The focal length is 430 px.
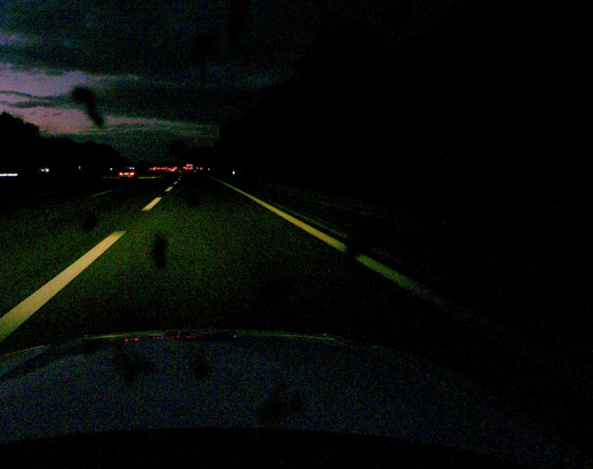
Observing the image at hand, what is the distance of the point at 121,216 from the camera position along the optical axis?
1296cm

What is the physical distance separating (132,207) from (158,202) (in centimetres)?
241

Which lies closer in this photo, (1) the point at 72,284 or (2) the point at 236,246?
(1) the point at 72,284

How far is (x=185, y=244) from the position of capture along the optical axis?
858cm

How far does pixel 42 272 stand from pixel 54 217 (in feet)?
24.7

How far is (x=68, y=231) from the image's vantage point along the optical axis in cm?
985

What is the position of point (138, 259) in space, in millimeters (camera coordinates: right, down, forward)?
(-2606, 453, 7037)

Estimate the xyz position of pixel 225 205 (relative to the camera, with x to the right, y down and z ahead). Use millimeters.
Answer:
(-2743, -1083, 17067)

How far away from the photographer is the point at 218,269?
6513 mm

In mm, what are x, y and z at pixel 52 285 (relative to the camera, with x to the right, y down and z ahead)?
(-3150, 713, 5306)

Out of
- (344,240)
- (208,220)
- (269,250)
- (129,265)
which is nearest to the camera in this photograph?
(129,265)

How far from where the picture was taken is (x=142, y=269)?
20.7 ft

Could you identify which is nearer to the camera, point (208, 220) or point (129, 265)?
point (129, 265)

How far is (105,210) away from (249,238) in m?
7.99

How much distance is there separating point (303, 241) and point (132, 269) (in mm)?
3764

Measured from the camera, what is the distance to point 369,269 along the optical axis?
22.6 ft

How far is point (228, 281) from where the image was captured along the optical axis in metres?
5.89

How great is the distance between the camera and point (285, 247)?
27.6ft

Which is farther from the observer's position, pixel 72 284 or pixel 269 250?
pixel 269 250

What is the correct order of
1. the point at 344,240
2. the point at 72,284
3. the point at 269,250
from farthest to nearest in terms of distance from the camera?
the point at 344,240
the point at 269,250
the point at 72,284

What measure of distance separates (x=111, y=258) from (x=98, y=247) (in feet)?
4.04

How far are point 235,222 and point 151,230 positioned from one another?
245 centimetres

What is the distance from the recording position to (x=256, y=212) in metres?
14.5
